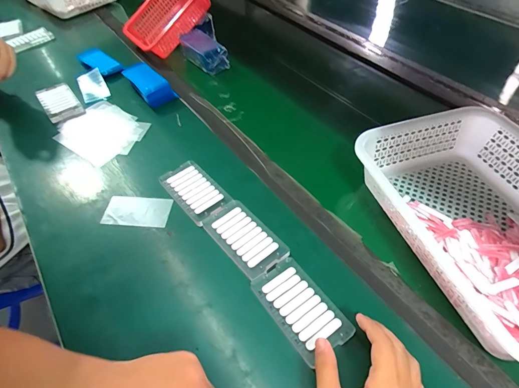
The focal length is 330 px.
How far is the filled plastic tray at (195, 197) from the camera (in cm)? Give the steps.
Edge pixels: (175, 169), (215, 213)
Actual span ≈ 9.7 cm
Apparent span = sqrt((215 - 175)^2 + (213 - 169)^2) = 59 px
Distance = focal length * actual span / apparent span = 330 * 9.7 / 59 = 54.3 cm
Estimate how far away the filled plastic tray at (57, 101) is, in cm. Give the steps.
Edge pixels: (50, 87), (69, 119)
Actual span ≈ 7.8 cm
Apparent span = sqrt((69 - 50)^2 + (119 - 87)^2) = 37 px
Distance = focal length * actual span / apparent span = 330 * 7.8 / 37 = 69.6 cm
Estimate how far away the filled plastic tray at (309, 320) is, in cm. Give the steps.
Edge pixels: (275, 265), (341, 345)
Actual span ≈ 12.8 cm
Apparent span = sqrt((341 - 275)^2 + (345 - 265)^2) = 104 px
Distance = focal length * actual span / apparent span = 330 * 12.8 / 104 = 40.6 cm
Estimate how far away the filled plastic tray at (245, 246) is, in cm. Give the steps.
Edge pixels: (220, 210), (272, 267)
Actual span ≈ 11.0 cm
Apparent span = sqrt((272 - 220)^2 + (267 - 210)^2) = 77 px
Distance = focal length * actual span / apparent span = 330 * 11.0 / 77 = 47.1 cm
